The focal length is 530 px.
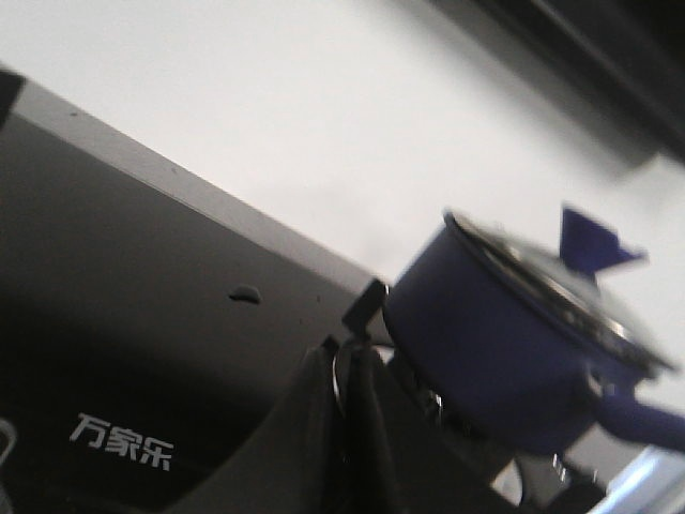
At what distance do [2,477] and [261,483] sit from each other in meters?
0.191

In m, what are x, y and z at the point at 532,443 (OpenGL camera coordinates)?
(0.107, -0.118, -0.302)

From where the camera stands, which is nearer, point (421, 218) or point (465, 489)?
point (465, 489)

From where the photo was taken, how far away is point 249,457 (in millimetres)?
71

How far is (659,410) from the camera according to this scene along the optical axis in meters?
0.277

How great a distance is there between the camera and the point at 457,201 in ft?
2.020

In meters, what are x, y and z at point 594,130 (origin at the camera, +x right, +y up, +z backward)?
(0.284, 0.119, -0.601)

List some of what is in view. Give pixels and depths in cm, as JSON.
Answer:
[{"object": "blue knob", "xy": [588, 241], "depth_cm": 33.2}, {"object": "pot", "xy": [492, 344], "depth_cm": 30.1}, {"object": "lid", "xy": [556, 285], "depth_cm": 28.7}]

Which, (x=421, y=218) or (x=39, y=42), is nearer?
(x=39, y=42)

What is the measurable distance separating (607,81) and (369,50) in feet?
0.762

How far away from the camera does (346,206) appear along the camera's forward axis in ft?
1.968

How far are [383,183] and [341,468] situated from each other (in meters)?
0.511

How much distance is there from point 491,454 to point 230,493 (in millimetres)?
312

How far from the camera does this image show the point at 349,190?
23.31 inches

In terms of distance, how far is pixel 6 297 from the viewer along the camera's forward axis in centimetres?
27.6

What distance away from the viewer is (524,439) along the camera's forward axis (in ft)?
0.994

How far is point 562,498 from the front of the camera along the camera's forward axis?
1.294 feet

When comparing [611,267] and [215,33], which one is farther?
[215,33]
